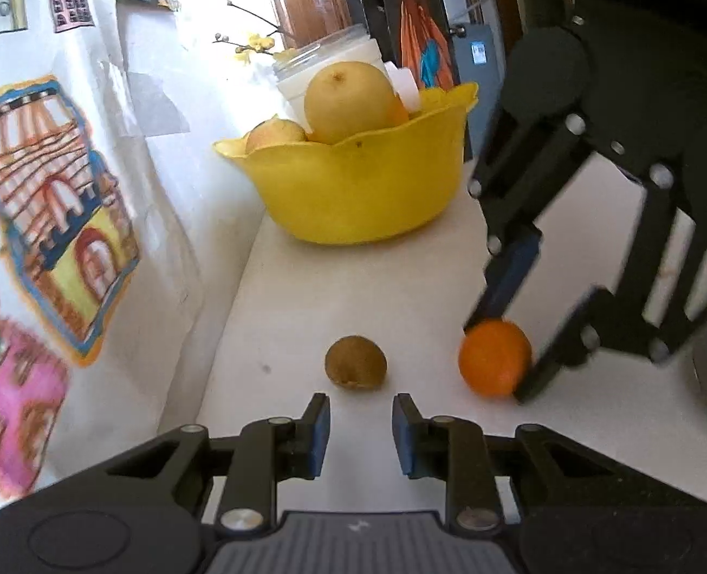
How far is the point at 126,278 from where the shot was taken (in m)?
0.154

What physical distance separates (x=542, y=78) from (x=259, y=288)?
22.8cm

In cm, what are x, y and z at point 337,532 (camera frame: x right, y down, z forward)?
(-0.3, 3.7, 5.3)

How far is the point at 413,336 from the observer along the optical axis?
0.707 ft

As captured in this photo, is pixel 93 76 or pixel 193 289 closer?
pixel 93 76

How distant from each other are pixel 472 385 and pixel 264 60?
295mm

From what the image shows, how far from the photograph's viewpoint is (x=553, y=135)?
132mm

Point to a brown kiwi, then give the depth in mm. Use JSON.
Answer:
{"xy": [355, 362], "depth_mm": 177}

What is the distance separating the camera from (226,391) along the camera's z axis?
20.7cm

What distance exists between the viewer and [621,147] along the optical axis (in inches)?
4.30

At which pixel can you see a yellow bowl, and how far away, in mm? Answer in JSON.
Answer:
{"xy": [362, 185], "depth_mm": 255}

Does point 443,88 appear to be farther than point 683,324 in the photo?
Yes

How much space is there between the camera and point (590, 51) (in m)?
0.111

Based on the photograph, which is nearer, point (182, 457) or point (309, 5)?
point (182, 457)

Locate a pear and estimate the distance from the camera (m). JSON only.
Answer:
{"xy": [349, 102], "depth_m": 0.209}

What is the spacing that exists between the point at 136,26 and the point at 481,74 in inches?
68.41

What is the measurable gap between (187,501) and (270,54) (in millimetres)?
318

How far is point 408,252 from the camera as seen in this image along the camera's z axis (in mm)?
289

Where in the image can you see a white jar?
(329, 66)

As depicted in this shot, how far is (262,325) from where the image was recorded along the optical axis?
9.92 inches

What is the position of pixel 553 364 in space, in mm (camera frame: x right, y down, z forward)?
(77, 30, 140)
